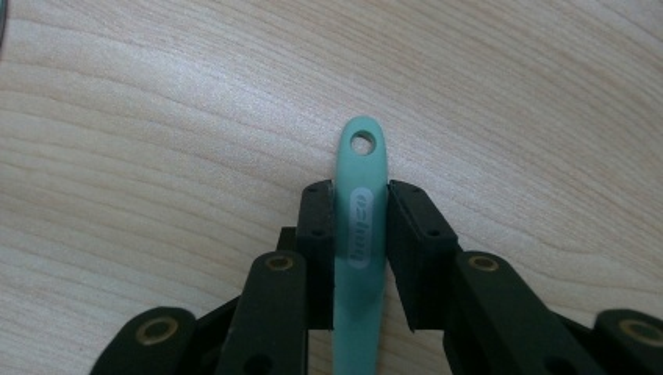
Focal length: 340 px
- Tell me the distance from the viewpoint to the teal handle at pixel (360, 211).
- I'd estimate 9 centimeters.
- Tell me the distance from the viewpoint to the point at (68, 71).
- I'd estimate 11 centimeters.
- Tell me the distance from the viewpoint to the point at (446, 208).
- I'd estimate 11 centimeters.
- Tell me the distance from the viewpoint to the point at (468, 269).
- I'd estimate 7 centimeters.
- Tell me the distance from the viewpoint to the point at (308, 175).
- I'd estimate 11 centimeters.
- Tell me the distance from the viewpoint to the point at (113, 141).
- I'd estimate 11 centimeters.
